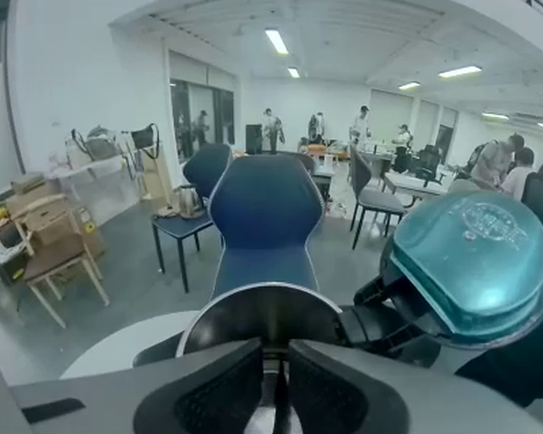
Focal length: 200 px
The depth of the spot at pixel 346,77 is 18.3 ft.
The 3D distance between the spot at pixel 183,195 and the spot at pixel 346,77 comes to 21.7 ft.
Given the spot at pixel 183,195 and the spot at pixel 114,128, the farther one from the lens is the spot at pixel 114,128.
